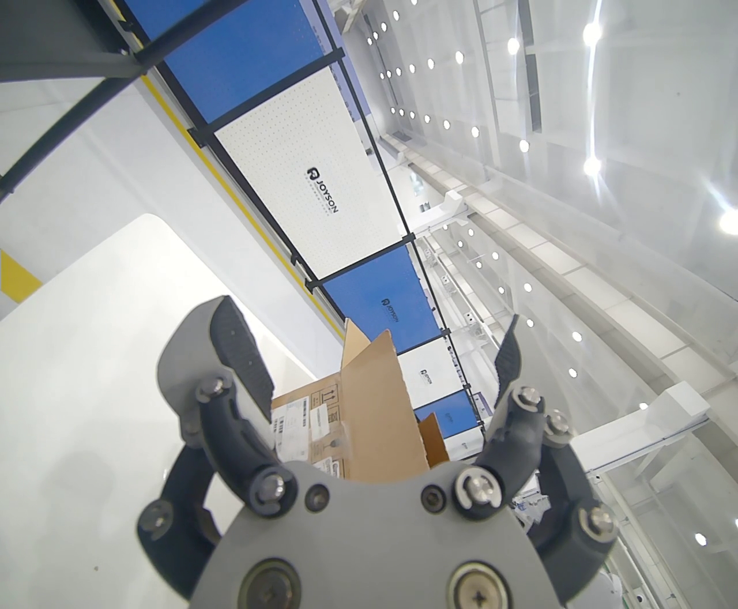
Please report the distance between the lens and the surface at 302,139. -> 2.04 meters
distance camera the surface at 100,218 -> 0.99 meters
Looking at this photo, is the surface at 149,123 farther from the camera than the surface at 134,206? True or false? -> true
